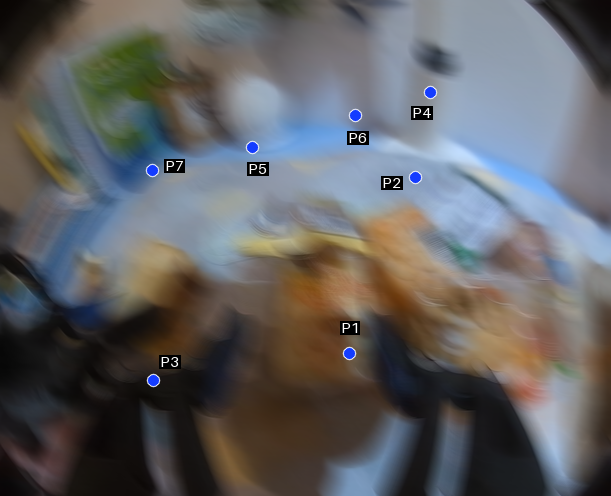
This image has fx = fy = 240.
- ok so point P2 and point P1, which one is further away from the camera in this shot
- Point P2
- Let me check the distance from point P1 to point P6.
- About 32.2 cm
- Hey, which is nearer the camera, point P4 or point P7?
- Point P4
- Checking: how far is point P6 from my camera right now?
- About 29.5 cm
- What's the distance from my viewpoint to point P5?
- About 30.2 cm
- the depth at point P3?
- About 6.3 cm
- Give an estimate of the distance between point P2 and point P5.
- About 22.3 cm
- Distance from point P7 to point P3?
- About 39.1 cm
